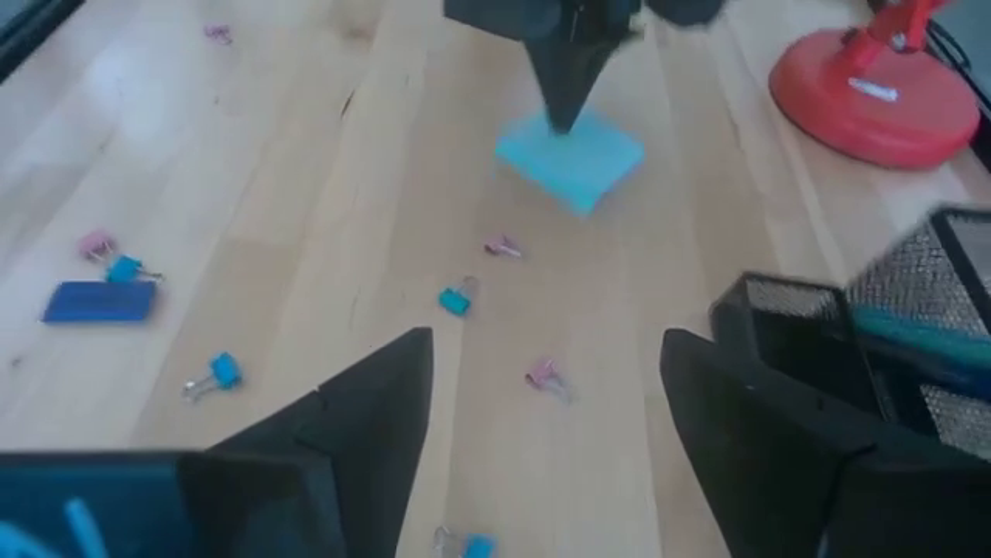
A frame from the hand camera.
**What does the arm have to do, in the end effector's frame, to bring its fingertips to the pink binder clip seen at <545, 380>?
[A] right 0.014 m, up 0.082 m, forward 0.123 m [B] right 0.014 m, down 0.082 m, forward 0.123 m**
B

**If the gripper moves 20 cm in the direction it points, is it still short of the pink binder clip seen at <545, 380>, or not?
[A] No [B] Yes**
A

